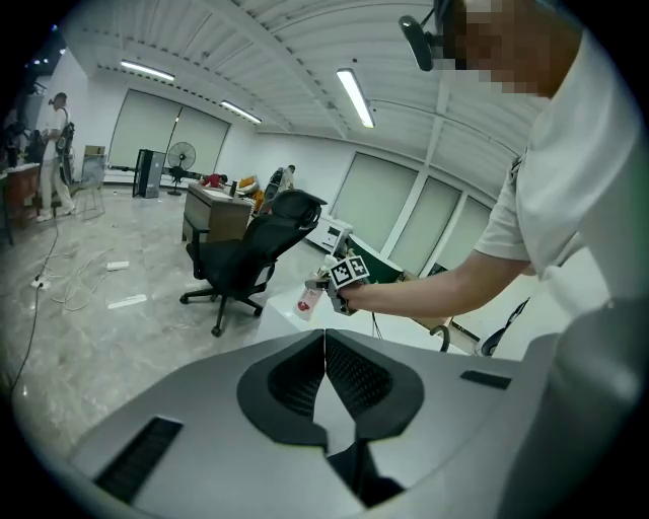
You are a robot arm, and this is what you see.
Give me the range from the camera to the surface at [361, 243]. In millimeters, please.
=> I'd estimate 2985 mm.
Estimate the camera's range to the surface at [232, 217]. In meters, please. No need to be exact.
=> The surface at [232, 217] sits about 1.36 m away.
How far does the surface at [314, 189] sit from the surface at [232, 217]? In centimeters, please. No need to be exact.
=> Best guess: 284 cm.
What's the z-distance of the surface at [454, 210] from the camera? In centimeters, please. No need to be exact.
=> Maybe 249 cm.
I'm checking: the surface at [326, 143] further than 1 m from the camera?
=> Yes
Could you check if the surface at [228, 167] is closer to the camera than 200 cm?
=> No
